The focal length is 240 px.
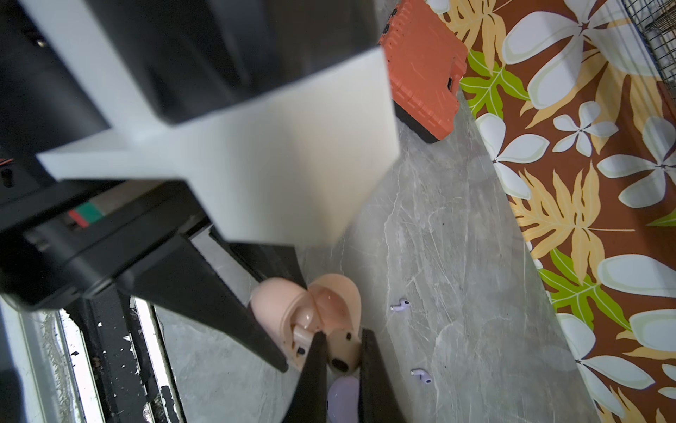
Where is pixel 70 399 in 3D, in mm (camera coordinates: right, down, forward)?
(-219, 145, 195)

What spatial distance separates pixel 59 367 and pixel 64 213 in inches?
9.40

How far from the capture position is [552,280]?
1.923 feet

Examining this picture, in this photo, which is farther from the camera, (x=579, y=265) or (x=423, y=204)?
(x=579, y=265)

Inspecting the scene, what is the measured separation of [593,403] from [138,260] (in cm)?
92.4

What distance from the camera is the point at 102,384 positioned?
0.207 meters

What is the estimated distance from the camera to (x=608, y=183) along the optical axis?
0.470 metres

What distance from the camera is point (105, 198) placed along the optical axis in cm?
6.8

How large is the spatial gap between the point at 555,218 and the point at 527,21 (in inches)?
16.16

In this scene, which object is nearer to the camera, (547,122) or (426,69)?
(426,69)

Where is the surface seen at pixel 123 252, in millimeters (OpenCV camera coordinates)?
(-60, 11, 67)

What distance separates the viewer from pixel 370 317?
0.339 meters

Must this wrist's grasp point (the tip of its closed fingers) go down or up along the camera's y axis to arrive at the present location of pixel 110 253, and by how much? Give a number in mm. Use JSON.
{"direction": "up", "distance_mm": 40}

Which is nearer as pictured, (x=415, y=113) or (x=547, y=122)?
(x=415, y=113)

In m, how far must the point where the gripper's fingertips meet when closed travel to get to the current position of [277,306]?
0.028

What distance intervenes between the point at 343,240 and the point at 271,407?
201 millimetres

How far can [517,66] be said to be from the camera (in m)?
0.541

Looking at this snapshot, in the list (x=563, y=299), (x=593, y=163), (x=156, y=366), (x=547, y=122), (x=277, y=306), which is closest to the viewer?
(x=277, y=306)

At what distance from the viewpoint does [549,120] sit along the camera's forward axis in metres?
0.519

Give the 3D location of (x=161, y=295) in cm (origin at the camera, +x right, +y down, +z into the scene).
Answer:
(-5.5, 2.5, 7.4)

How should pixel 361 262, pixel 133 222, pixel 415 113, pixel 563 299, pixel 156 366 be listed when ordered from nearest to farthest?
pixel 133 222, pixel 156 366, pixel 361 262, pixel 415 113, pixel 563 299

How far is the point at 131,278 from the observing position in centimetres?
6.8

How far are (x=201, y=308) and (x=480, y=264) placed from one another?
52.6cm

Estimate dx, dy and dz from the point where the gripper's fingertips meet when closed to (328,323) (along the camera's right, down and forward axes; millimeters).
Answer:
(-4, -5, 9)

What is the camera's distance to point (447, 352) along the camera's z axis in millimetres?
387

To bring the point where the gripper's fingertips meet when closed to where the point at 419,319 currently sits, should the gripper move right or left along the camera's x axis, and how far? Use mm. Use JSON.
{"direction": "right", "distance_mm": 132}

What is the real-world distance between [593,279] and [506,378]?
0.307 meters
